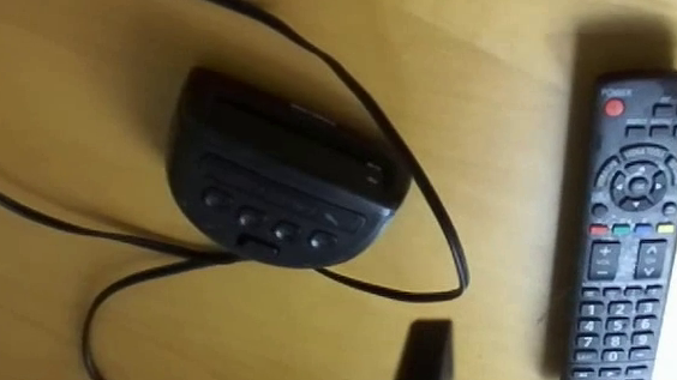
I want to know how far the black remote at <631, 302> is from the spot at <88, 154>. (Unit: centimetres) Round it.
26 cm

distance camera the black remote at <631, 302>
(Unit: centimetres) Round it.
41 cm

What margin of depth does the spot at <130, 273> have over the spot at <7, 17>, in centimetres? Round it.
6 cm

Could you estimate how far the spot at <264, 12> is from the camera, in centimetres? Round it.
37 cm

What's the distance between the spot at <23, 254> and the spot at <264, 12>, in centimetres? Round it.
17 cm

